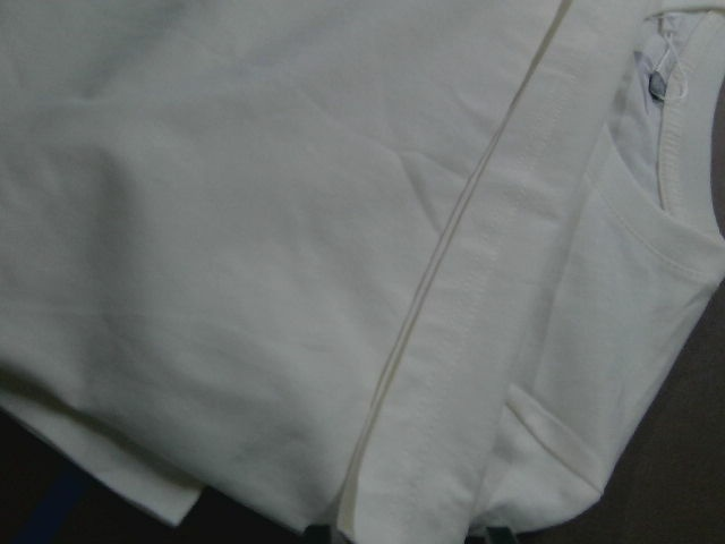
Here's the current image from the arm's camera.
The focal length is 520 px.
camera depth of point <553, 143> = 245 millimeters
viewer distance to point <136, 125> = 194 millimeters
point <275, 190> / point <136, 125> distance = 56 millimeters
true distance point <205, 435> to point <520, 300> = 130 millimeters
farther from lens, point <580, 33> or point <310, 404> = point <580, 33>
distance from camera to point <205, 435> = 169 millimeters
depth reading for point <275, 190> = 206 millimeters
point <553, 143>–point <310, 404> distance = 163 millimeters
